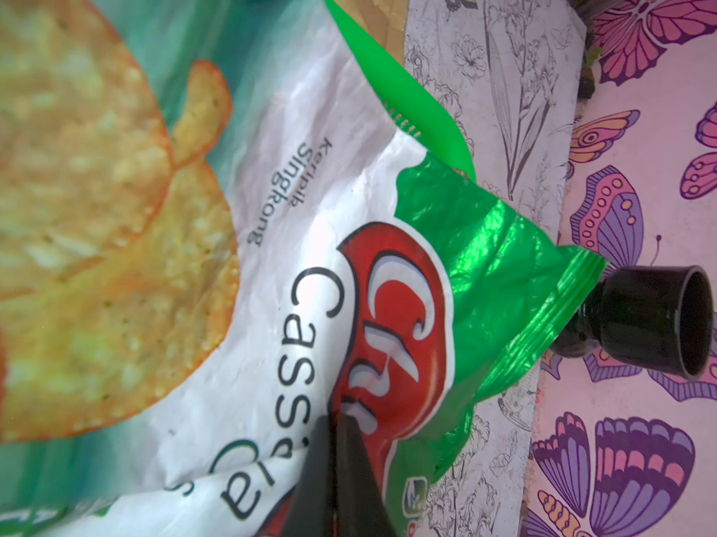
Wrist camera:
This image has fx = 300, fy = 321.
the point at [525, 183] vs the point at [290, 423], which is further away
A) the point at [525, 183]
B) the point at [290, 423]
-> A)
How much farther from the viewer is the point at [593, 151] than the point at [502, 35]?
A) 4.4 cm
B) 7.0 cm
C) 11.4 cm
D) 18.3 cm
-> C)
Which is farther away in this picture, the point at [403, 61] or the point at [580, 127]?
A) the point at [580, 127]
B) the point at [403, 61]
-> A)
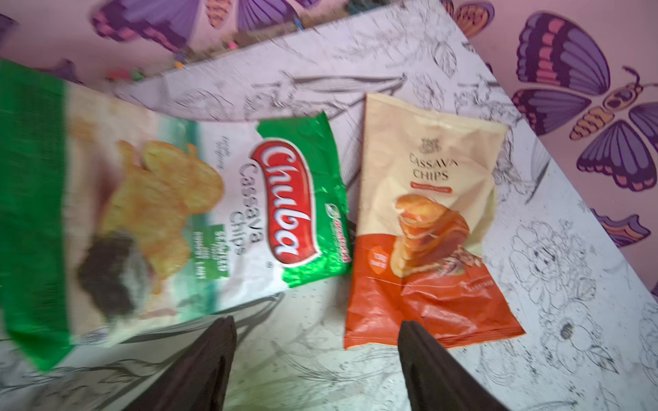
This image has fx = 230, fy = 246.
the point at [276, 329] vs the point at [407, 373], which is further away
A) the point at [407, 373]
B) the point at [276, 329]
-> B)
How much farther from the viewer is the point at [571, 160] than the point at [267, 67]?
A) 8.9 cm
B) 15.7 cm
-> A)
Which is farther away in this picture, the point at [137, 48] or the point at [405, 78]?
A) the point at [137, 48]
B) the point at [405, 78]
-> B)
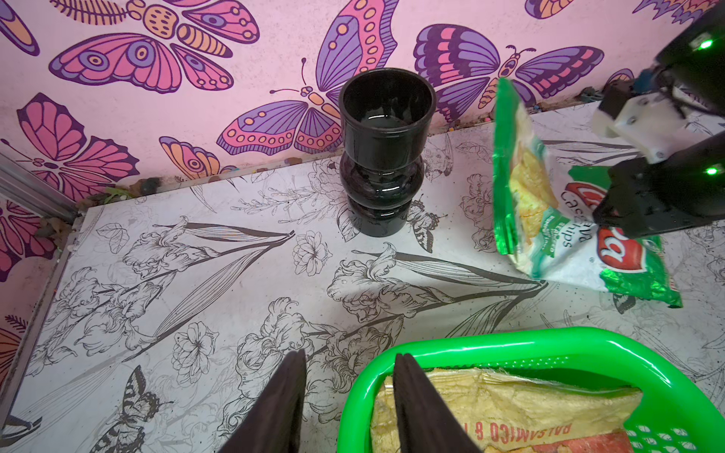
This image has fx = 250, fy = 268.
the point at [164, 42] vs the point at [284, 104], which is further away
A) the point at [284, 104]
B) the point at [164, 42]
-> A)
How much farther from the viewer is the point at [634, 16] than the point at [223, 435]?
A) 22.8 cm
B) 14.8 cm
-> B)
Which is farther away in this picture, the point at [274, 106] or the point at [550, 389]?
A) the point at [274, 106]
B) the point at [550, 389]
-> A)
